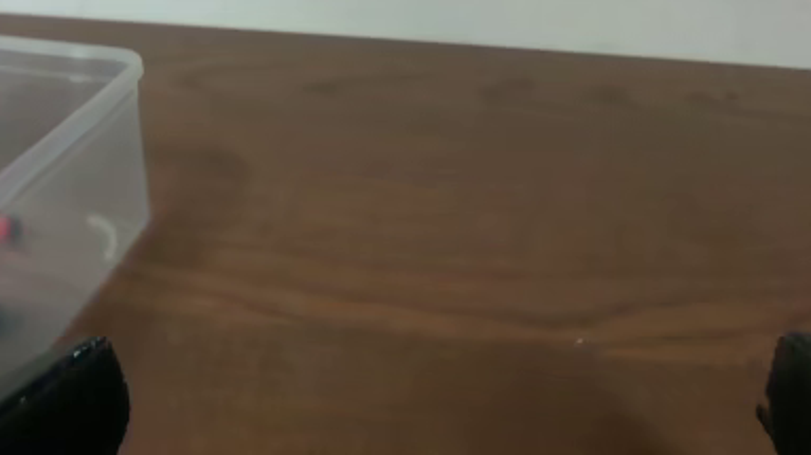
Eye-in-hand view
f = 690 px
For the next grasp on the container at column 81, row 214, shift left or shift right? left
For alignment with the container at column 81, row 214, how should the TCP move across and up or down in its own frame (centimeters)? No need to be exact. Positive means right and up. (-16, -9)
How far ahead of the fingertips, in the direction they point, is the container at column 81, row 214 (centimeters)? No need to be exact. 19
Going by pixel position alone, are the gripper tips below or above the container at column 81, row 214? below
